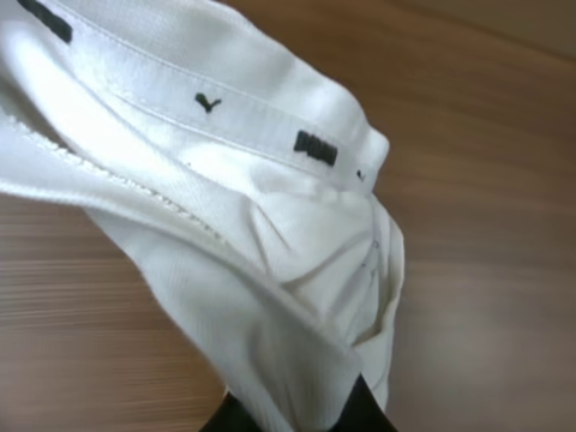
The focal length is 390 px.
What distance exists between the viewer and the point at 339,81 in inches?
12.11

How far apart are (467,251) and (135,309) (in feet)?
0.829

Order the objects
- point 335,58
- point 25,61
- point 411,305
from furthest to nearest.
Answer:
point 335,58
point 411,305
point 25,61

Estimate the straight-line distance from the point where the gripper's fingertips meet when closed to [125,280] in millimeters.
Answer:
172

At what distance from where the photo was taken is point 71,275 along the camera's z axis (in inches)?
8.97

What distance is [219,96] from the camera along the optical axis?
23.2 cm

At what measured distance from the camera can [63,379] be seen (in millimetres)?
216

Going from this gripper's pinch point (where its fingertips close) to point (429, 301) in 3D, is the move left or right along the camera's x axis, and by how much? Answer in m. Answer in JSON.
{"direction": "right", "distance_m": 0.105}

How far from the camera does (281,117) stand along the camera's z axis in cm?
24.5

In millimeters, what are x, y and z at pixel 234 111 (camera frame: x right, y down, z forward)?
(-32, -63, 235)

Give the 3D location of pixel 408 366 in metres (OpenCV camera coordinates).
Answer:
(0.088, 0.110, 0.278)

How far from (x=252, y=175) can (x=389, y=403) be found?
0.184 metres

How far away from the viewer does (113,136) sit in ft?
0.643

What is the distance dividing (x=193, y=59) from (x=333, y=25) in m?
0.144

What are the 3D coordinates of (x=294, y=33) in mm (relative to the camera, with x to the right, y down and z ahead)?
(5, -143, 305)

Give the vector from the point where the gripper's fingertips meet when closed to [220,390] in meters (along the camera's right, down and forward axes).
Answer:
(-0.044, 0.073, 0.143)

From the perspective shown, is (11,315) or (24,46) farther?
(11,315)

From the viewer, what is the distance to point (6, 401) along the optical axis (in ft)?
0.680

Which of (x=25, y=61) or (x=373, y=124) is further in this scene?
(x=373, y=124)

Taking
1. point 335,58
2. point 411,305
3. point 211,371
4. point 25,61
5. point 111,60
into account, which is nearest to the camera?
point 25,61

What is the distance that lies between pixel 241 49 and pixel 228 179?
0.083 meters

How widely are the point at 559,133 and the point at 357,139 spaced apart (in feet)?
0.823

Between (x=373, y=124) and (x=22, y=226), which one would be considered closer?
(x=22, y=226)

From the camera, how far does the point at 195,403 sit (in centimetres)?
23.3

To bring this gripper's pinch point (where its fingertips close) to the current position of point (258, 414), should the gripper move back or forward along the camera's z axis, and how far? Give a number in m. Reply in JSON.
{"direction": "back", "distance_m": 0.035}

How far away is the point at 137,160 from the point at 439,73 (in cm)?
27.6

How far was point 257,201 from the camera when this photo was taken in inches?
8.70
